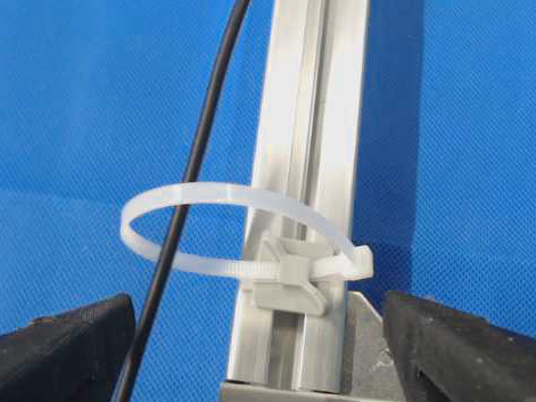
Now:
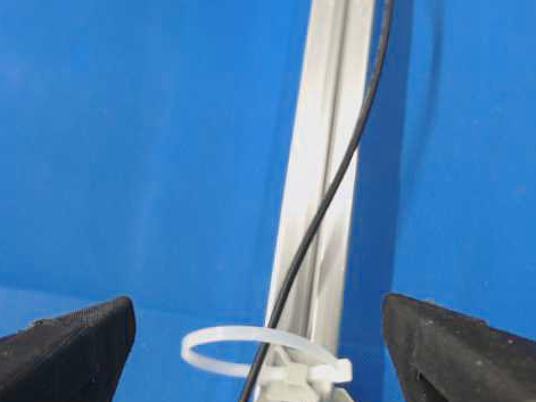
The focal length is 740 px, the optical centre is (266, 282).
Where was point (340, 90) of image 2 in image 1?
out of view
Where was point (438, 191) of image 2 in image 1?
[478, 39]
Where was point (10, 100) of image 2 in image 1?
out of view
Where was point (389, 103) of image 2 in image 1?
out of view
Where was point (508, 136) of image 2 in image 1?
out of view
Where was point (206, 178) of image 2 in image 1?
[169, 29]
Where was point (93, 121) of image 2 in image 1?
out of view
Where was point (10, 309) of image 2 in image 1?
out of view
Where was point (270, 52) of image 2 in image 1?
out of view
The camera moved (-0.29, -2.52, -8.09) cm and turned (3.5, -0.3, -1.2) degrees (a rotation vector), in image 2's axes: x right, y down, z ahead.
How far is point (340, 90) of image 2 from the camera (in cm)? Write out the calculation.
Same point in image 1: out of view, so can't triangulate
Depth ~ 34.2 cm
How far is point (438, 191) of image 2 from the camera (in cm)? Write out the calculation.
Same point in image 1: (478, 39)
Lens distortion: small
With the camera's turn undone = (478, 39) rotated by (-3.5, 0.3, 1.2) degrees = (483, 92)
Shift in y = 92 - 191 = -99 px
Pixels from centre = 92 - 282 = -190 px
Depth = (focal length * move down - pixels from centre * move ahead) / shift = (740 * (-2.52) - (-190) * (-8.09)) / (-99) = (-1864.8 - 1537.1) / (-99) = -3401.9 / (-99) = 34.4 cm
